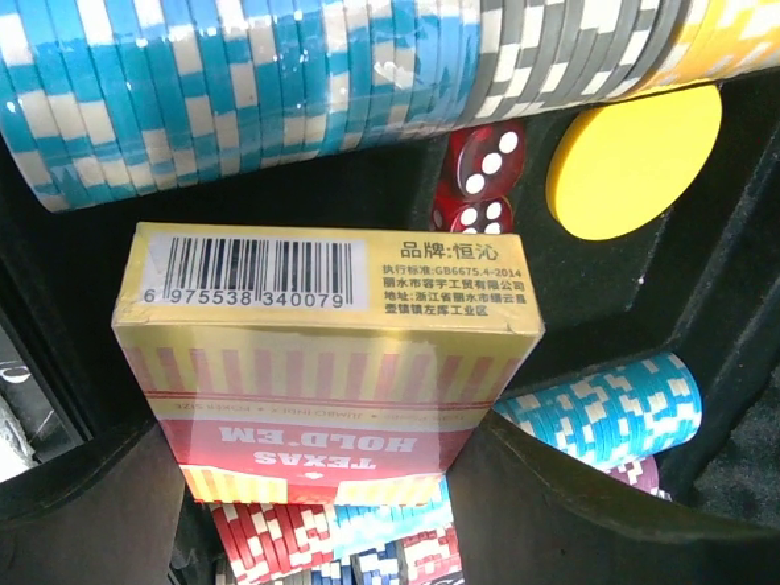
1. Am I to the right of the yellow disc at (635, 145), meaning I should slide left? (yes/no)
No
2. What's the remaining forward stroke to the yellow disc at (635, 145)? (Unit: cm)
Close to 4.9 centimeters.
